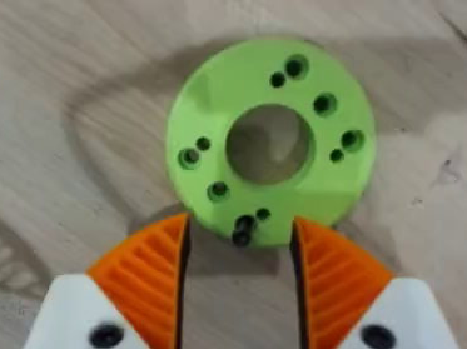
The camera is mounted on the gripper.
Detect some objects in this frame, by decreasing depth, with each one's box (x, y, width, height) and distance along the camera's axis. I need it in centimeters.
black screw: [232, 215, 25, 31]; 20.1 cm
green plastic ring: [165, 39, 211, 207]; 18.8 cm

